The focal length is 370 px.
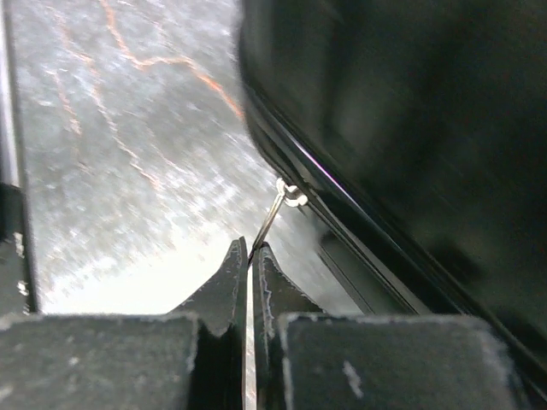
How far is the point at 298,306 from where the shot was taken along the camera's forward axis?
0.082 m

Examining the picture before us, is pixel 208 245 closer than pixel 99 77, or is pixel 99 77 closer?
pixel 208 245

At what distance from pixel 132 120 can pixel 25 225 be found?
4.21 inches

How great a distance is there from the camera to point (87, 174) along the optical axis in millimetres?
260

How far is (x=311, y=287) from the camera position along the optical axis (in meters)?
0.226

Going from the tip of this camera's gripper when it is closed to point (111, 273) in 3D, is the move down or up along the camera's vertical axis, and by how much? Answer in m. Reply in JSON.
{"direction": "down", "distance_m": 0.027}

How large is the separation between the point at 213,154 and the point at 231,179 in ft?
0.082

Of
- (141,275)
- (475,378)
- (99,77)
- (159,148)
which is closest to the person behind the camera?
(475,378)

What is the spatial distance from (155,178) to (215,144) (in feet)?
0.163

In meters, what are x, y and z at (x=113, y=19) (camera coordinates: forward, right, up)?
(0.320, -0.143, 0.165)

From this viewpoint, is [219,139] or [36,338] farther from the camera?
[219,139]

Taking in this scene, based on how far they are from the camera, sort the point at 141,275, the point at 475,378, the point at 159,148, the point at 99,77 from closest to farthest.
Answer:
the point at 475,378, the point at 141,275, the point at 159,148, the point at 99,77

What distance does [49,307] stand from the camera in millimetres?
224

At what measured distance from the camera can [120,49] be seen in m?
0.306

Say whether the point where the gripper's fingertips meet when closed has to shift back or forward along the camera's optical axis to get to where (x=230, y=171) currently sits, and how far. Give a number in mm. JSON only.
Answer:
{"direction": "forward", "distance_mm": 109}

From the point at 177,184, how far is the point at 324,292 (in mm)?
123

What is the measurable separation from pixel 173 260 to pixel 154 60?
17.2 cm

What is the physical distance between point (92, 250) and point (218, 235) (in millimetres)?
84

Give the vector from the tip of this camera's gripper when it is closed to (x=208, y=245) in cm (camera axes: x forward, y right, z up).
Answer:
(8.9, -3.3, -0.9)

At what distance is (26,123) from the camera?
10.98 inches

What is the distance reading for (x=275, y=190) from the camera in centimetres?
25.2

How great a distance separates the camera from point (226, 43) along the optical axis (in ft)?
0.999

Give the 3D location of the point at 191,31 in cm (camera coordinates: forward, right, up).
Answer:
(31.1, -7.0, 14.8)

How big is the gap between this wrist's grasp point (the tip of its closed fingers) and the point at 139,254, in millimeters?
118

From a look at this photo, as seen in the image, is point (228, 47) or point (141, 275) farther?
point (228, 47)

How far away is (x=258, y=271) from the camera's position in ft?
0.352

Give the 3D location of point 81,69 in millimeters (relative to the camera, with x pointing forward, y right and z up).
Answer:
(299, -160, 113)
